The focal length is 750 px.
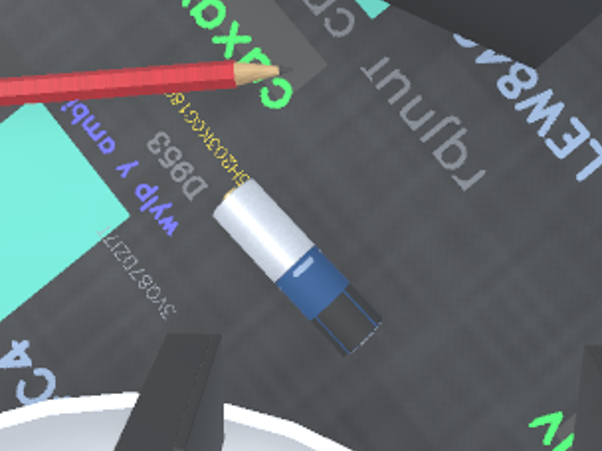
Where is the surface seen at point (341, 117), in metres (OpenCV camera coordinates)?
(0.011, -0.030, 0.204)

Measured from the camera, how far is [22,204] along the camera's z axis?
21.0 centimetres

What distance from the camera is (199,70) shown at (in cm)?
19.9

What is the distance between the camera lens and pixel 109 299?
20.8cm

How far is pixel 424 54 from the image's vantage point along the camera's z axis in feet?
0.67

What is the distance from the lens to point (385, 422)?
203mm

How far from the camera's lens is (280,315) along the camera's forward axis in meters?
0.20

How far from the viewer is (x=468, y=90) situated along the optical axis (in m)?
0.20

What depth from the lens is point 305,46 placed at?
8.07 inches
